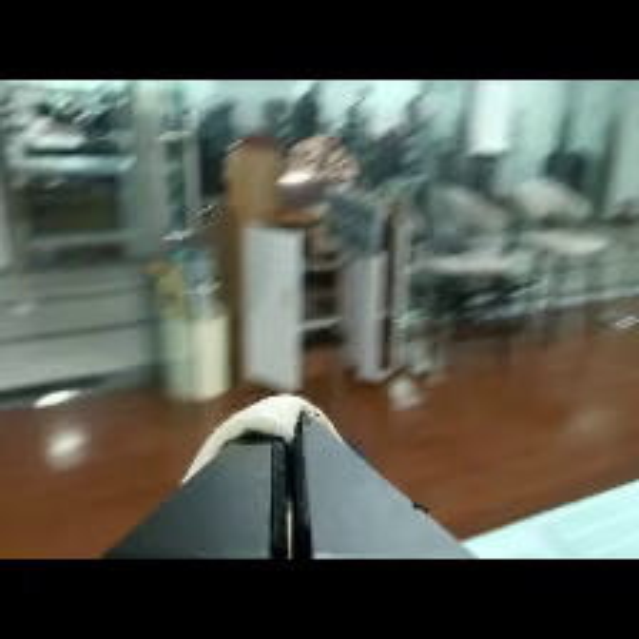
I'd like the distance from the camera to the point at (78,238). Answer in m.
About 2.43 m.
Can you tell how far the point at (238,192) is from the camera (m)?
About 2.44 m.
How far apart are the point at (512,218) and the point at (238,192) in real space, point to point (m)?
About 1.40 m.
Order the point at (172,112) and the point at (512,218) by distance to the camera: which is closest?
The point at (172,112).
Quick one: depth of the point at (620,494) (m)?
About 1.27 m.
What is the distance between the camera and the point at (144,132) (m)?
About 2.40 m.
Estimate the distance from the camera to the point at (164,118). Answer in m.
About 2.42 m.
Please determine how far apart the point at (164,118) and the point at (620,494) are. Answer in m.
About 1.89 m.
